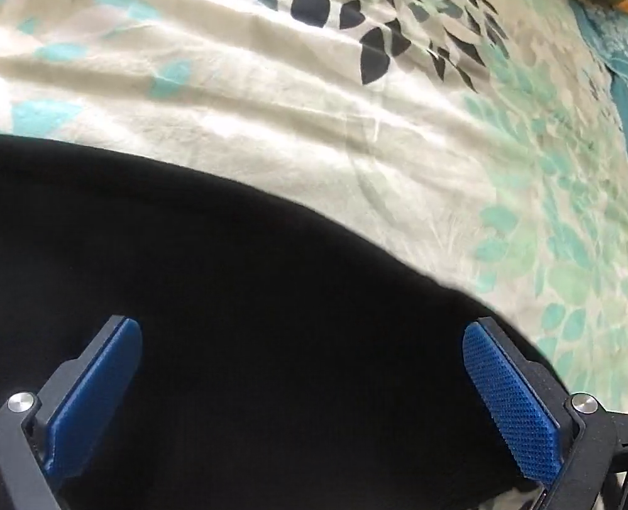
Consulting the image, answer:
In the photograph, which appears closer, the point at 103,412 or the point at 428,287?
the point at 103,412

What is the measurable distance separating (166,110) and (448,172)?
0.187 metres

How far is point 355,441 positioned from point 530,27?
569 millimetres

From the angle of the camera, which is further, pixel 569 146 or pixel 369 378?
pixel 569 146

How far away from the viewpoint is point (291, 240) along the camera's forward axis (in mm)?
173

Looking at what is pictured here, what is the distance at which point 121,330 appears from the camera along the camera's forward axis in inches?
3.91

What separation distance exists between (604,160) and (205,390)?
57.8 cm

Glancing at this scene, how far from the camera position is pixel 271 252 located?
0.549 feet

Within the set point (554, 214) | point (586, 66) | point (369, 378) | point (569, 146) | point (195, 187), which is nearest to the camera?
point (195, 187)

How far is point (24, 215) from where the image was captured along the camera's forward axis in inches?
4.64

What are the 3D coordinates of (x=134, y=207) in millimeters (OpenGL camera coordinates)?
(-71, 17, -141)

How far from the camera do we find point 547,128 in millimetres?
366

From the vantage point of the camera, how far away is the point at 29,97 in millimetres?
128

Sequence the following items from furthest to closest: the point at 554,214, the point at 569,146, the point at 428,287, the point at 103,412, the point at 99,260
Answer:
the point at 569,146, the point at 554,214, the point at 428,287, the point at 99,260, the point at 103,412

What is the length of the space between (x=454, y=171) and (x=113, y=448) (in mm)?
260

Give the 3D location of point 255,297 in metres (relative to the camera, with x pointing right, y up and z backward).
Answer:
(-0.024, -0.018, -0.162)

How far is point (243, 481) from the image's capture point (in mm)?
143

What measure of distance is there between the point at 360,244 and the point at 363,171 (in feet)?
0.154

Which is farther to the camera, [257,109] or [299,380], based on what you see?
[257,109]

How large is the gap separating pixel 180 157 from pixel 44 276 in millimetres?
78

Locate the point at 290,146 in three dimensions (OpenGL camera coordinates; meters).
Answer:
(-0.012, 0.055, -0.191)

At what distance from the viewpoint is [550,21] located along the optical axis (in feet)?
1.586

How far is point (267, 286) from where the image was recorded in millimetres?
165
